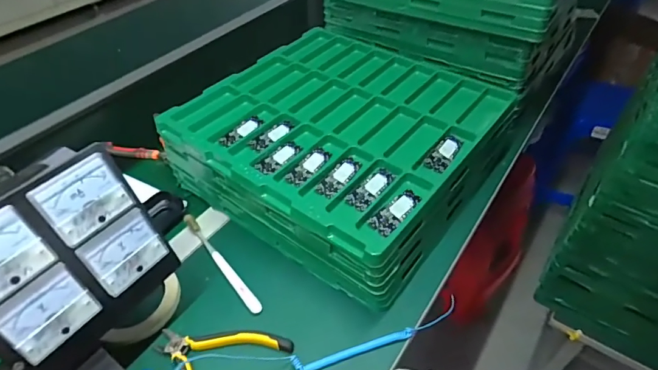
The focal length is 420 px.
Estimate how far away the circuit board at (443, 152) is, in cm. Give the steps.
Opposite edges: (456, 138), (429, 169)
Actual span parallel to the image plane: about 5.3 cm
Apparent span = sqrt((456 - 429)^2 + (169 - 138)^2) = 41 px
Depth = focal length * actual span / apparent span = 420 * 5.3 / 41 = 54.3 cm
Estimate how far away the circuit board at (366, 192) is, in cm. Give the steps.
Opposite edges: (352, 206), (387, 171)
Actual span parallel to the image plane: about 6.0 cm
Apparent span = sqrt((387 - 352)^2 + (206 - 171)^2) = 49 px
Depth = focal length * actual span / apparent span = 420 * 6.0 / 49 = 51.4 cm
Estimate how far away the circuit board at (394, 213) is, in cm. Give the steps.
Opposite edges: (375, 230), (415, 194)
Actual span parallel to the image plane: about 6.1 cm
Apparent span = sqrt((415 - 375)^2 + (230 - 194)^2) = 54 px
Depth = focal length * actual span / apparent span = 420 * 6.1 / 54 = 47.4 cm
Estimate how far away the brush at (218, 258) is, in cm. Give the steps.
Opposite edges: (184, 216), (260, 313)
Actual span parallel to the image plane: about 16.0 cm
Apparent span = sqrt((260 - 184)^2 + (313 - 216)^2) = 123 px
Depth = focal length * actual span / apparent span = 420 * 16.0 / 123 = 54.6 cm
